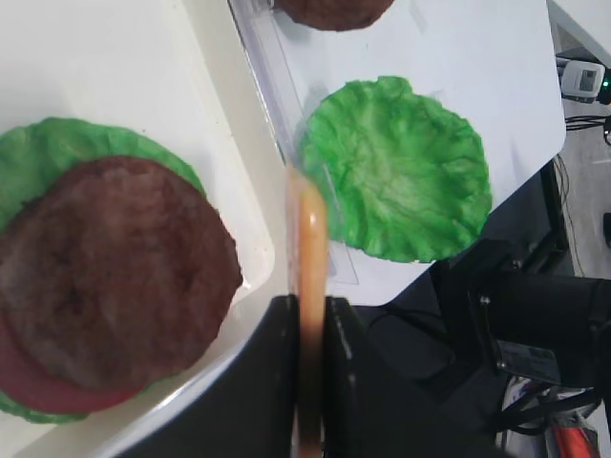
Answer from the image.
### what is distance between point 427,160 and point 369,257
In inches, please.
4.1 in

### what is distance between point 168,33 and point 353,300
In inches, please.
8.0 in

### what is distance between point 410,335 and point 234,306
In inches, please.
51.7 in

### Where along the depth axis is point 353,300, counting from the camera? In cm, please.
32.6 cm

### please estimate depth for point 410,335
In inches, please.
57.8 in

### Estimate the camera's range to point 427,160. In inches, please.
10.0 in

